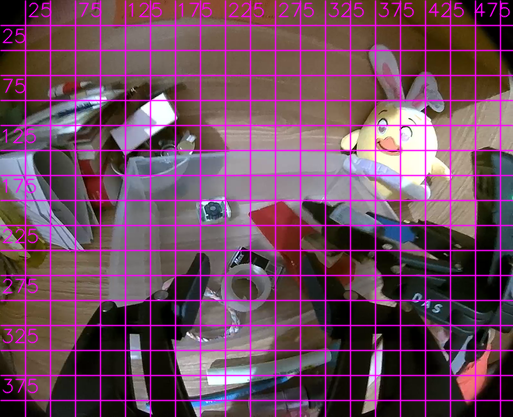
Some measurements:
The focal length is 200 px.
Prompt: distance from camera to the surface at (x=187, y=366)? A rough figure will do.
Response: 12 centimetres or so.

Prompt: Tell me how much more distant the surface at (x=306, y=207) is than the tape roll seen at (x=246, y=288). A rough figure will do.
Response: 6 centimetres behind.

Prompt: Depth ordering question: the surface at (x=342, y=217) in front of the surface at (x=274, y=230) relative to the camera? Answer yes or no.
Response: yes

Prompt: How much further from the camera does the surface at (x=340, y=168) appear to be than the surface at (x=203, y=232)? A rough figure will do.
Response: I'd say 4 centimetres.

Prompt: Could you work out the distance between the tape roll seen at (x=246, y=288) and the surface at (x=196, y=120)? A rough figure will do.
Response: Roughly 23 centimetres in a straight line.

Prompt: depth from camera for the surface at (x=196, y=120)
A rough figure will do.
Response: 25 centimetres, roughly.

